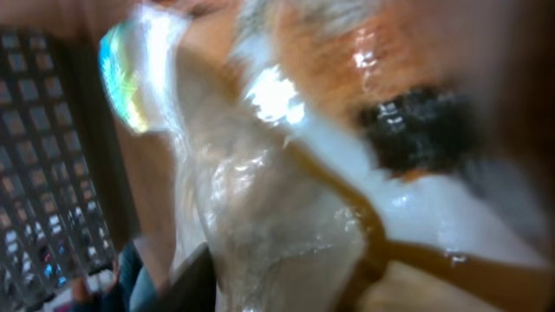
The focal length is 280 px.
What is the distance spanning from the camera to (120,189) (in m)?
0.395

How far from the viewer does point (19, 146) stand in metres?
0.330

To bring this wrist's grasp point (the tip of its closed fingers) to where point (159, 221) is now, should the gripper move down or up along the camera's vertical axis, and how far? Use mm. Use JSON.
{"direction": "down", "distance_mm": 29}

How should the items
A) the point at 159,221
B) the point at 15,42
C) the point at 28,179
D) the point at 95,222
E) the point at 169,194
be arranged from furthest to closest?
the point at 95,222, the point at 28,179, the point at 15,42, the point at 159,221, the point at 169,194

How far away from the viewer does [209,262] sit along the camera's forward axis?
76 millimetres

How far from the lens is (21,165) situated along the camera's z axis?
335 mm

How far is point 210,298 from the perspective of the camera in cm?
6.9

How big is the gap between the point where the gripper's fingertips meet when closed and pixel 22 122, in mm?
382

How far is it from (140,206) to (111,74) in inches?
8.71

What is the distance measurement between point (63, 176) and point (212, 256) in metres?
0.387

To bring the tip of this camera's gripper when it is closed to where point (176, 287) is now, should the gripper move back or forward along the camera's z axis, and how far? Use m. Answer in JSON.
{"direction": "back", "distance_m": 0.032}

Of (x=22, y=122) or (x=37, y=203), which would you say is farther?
(x=37, y=203)

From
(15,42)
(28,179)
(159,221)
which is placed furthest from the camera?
(28,179)

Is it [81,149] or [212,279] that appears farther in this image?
[81,149]

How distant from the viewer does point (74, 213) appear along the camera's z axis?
38.0cm

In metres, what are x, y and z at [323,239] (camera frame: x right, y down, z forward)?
(0.016, 0.028, 0.094)

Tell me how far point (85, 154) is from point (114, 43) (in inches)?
12.26

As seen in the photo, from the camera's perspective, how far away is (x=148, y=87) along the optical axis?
13.5 centimetres

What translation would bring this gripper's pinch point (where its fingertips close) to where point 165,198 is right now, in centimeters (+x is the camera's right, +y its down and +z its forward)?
(-9.2, 0.2, 14.0)

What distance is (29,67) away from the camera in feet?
1.040

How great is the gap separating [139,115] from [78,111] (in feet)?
0.952

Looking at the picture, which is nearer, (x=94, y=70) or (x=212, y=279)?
(x=212, y=279)

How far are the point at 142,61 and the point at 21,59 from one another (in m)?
0.293

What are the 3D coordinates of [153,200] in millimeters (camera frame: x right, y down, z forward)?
(-115, 43, 265)

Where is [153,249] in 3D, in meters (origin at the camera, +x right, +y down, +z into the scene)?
(-0.146, 0.113, 0.335)

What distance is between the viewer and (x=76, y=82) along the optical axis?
0.349 meters

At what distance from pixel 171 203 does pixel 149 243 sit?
0.505ft
